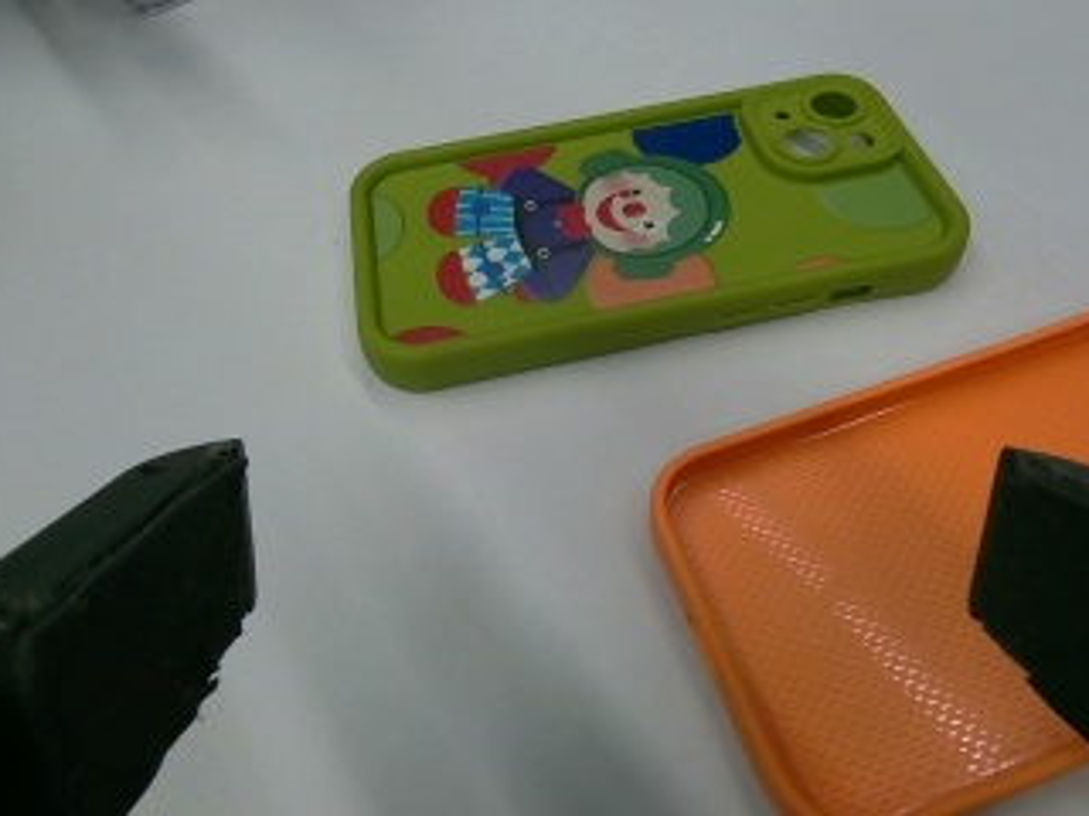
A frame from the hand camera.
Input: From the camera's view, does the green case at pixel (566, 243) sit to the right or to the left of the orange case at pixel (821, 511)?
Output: left
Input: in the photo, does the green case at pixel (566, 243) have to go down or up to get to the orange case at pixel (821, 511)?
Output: down
